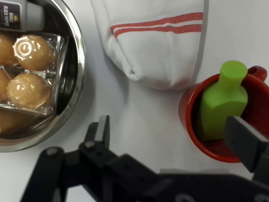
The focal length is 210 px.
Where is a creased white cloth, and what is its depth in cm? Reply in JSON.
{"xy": [155, 49], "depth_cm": 24.8}
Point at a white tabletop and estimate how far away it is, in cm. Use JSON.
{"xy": [143, 129], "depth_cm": 30.0}
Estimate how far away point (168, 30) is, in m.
0.259
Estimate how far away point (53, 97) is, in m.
0.243
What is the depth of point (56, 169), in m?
0.096
